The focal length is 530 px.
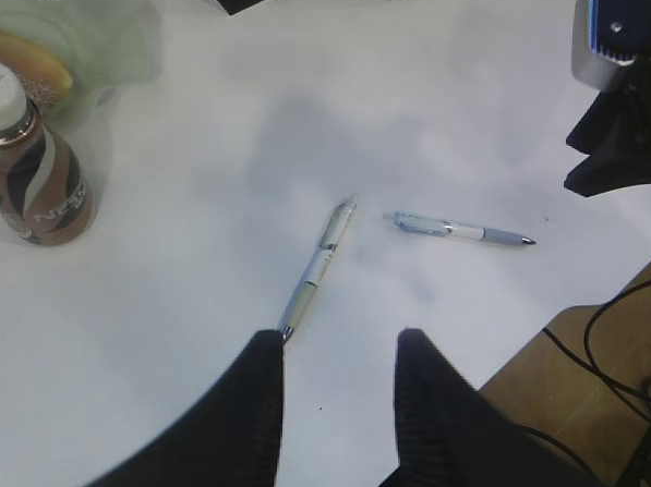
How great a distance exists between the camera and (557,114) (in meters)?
0.569

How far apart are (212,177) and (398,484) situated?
0.926 ft

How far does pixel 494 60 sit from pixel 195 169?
1.126ft

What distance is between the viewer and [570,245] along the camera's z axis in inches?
20.40

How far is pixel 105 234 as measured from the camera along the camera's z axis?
0.414 m

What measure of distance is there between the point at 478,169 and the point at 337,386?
251 mm

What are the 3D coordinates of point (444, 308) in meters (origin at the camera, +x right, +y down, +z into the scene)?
(0.103, 0.056, 0.464)

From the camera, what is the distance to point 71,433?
36.8cm

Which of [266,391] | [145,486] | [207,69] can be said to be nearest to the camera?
[145,486]

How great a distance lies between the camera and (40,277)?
15.49 inches

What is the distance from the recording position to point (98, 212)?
41.8cm

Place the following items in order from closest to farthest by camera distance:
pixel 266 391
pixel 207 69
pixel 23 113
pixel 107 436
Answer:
pixel 266 391, pixel 23 113, pixel 107 436, pixel 207 69

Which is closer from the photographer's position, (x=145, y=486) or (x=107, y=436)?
(x=145, y=486)

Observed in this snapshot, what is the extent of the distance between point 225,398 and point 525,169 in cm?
50.5

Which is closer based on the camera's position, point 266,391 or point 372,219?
point 266,391

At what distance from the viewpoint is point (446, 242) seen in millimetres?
486

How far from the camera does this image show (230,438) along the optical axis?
0.078 meters

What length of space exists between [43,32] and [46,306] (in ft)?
0.770

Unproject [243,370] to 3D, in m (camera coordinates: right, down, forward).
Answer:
(-0.015, 0.023, 0.098)

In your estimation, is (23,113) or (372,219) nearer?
(23,113)

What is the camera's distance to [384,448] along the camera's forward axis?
0.415 meters

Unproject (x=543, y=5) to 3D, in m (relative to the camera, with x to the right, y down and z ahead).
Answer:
(0.254, -0.277, 0.620)

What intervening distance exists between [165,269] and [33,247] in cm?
9.4
